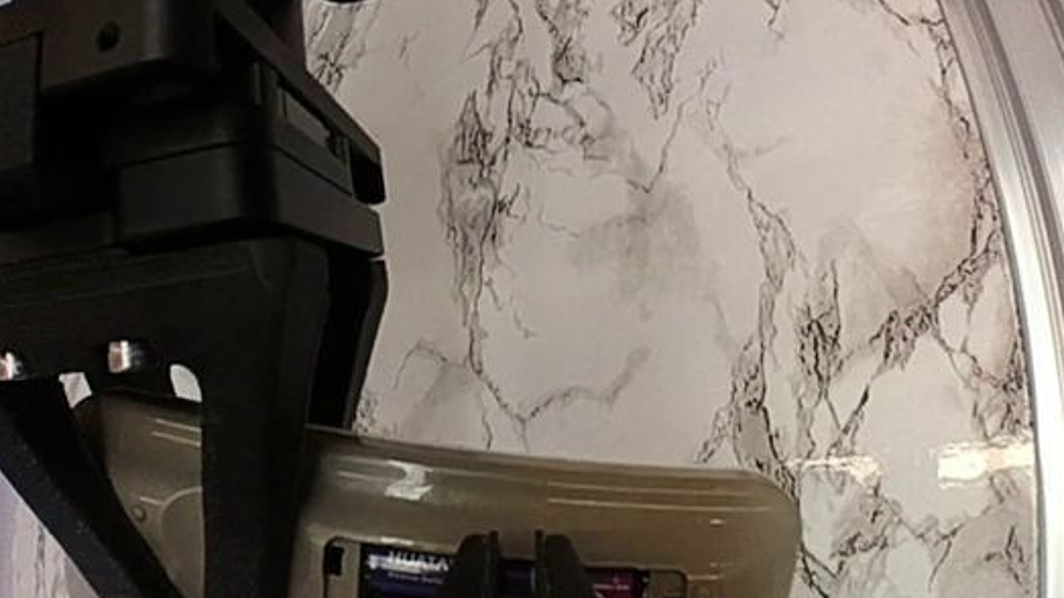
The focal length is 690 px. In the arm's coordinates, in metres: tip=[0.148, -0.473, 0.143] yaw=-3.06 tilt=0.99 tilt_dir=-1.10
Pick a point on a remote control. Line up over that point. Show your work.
Remote control: at (662, 503)
Going straight down, the gripper lands at: (519, 564)
Error right in the picture: about 0.020 m
Error up in the picture: about 0.008 m
Picture right, in the arm's axes = (cos(yaw), sin(yaw)) = (cos(-3.06), sin(-3.06)) = (-0.997, -0.082)
Picture up, in the arm's axes = (-sin(yaw), cos(yaw)) = (0.082, -0.997)
Move = error right * picture right + error up * picture up = 0.020 * (-0.997, -0.082) + 0.008 * (0.082, -0.997) = (-0.019, -0.010) m
Target = tip + move = (0.148, -0.473) + (-0.019, -0.010) = (0.129, -0.483) m
Length of the move = sqrt((-0.019)^2 + (-0.010)^2) = 0.021 m
Lined up to begin with (within 0.02 m)? 0.021 >= 0.02, so no
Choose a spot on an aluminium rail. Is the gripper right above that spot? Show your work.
Aluminium rail: at (1048, 214)
Going straight down, the gripper lands at: (519, 564)
Error right in the picture: about 0.122 m
Error up in the picture: about 0.079 m
Picture right, in the arm's axes = (cos(yaw), sin(yaw)) = (cos(-3.06), sin(-3.06)) = (-0.997, -0.082)
Picture up, in the arm's axes = (-sin(yaw), cos(yaw)) = (0.082, -0.997)
Move = error right * picture right + error up * picture up = 0.122 * (-0.997, -0.082) + 0.079 * (0.082, -0.997) = (-0.115, -0.089) m
Target = tip + move = (0.148, -0.473) + (-0.115, -0.089) = (0.033, -0.562) m
Length of the move = sqrt((-0.115)^2 + (-0.089)^2) = 0.145 m
Lined up (within 0.02 m)? 0.145 >= 0.02, so no
